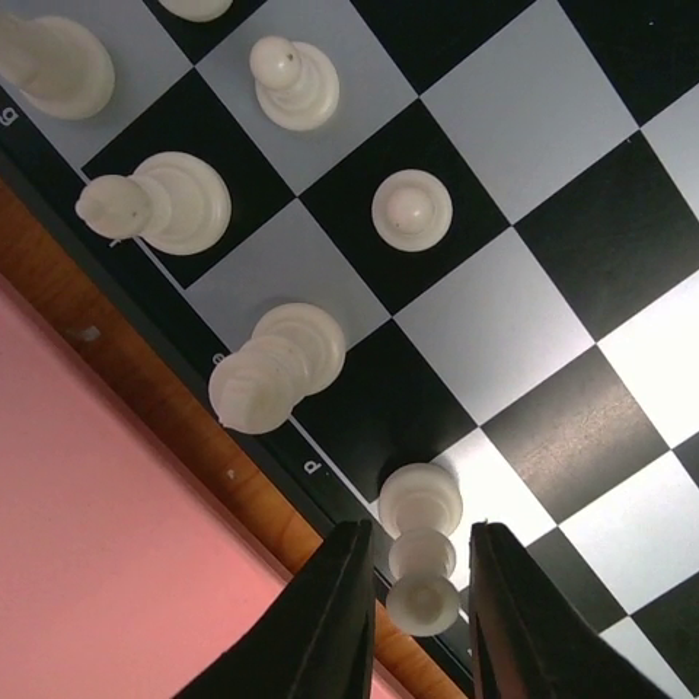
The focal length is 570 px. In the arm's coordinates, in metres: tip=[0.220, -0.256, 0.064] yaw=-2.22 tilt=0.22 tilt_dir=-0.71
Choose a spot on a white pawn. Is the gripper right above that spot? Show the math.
White pawn: at (297, 86)
Where the gripper would land: (422, 485)
Error right in the picture ≈ -0.022 m
Error up in the picture ≈ 0.077 m
Picture right, in the arm's axes = (cos(yaw), sin(yaw)) = (cos(-2.22), sin(-2.22)) = (-0.605, -0.797)
Picture up, in the arm's axes = (-sin(yaw), cos(yaw)) = (0.797, -0.605)
Move = error right × picture right + error up × picture up = -0.022 × (-0.605, -0.797) + 0.077 × (0.797, -0.605) = (0.075, -0.029) m
New position = tip + move = (0.220, -0.256) + (0.075, -0.029) = (0.295, -0.285) m
Distance to move = √(0.075² + (-0.029)²) = 0.080 m
Lined up (within 0.02 m)? 0.080 ≥ 0.02, so no
